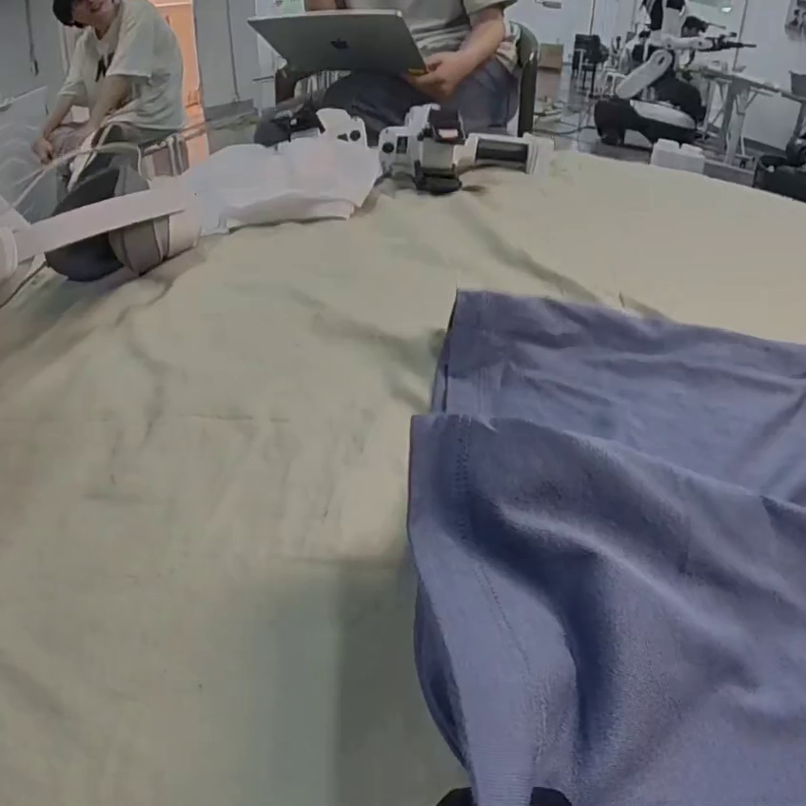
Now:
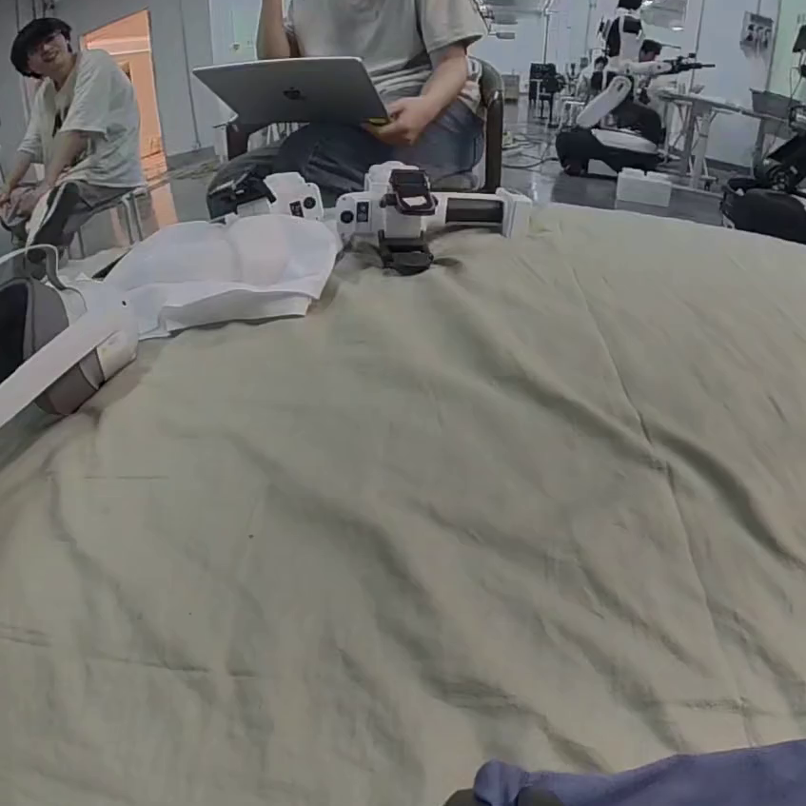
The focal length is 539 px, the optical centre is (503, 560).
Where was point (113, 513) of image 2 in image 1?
[179, 340]
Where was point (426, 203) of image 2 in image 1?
[458, 135]
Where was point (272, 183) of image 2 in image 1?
[323, 116]
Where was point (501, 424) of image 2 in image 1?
[512, 290]
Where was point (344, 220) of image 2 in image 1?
[385, 150]
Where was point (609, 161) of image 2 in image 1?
[646, 132]
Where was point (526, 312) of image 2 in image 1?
[542, 224]
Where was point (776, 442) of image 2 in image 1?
[748, 324]
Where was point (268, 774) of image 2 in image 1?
[296, 488]
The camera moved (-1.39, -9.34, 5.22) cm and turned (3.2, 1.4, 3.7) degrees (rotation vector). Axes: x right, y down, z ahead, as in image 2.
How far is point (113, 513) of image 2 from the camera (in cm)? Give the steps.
Same point in image 1: (179, 340)
Lens distortion: too large to triangulate
Depth ≈ 26.4 cm
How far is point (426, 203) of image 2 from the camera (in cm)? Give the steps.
Same point in image 1: (458, 135)
Lens distortion: too large to triangulate
Depth ≈ 47.4 cm
